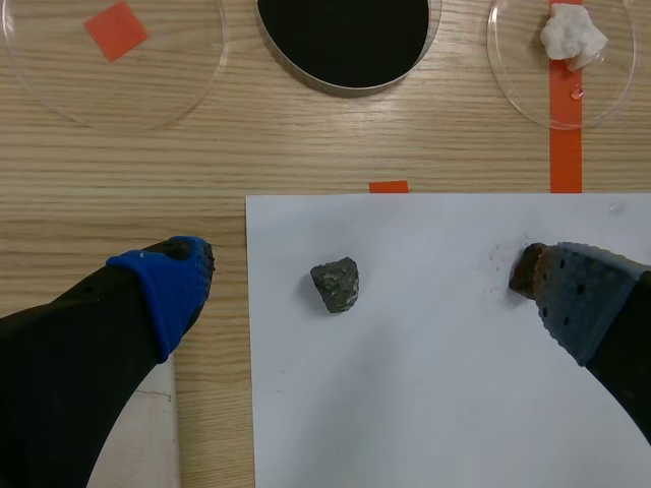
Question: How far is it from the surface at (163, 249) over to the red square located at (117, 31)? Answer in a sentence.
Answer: They're about 129mm apart.

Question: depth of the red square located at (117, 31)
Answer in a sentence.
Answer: I'd estimate 172mm.

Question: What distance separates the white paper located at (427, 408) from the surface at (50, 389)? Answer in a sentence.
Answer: That's roughly 182mm.

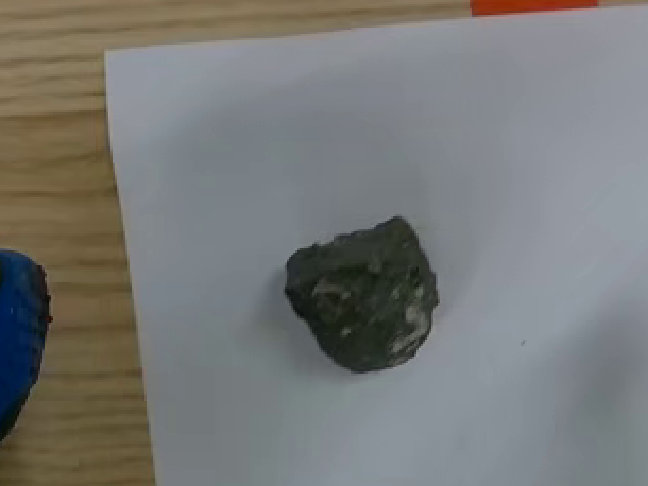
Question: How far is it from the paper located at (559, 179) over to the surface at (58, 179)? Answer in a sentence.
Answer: They're about 84mm apart.

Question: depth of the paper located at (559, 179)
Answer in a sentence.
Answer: I'd estimate 141mm.

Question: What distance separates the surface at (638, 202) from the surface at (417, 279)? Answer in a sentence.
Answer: That's roughly 42mm.

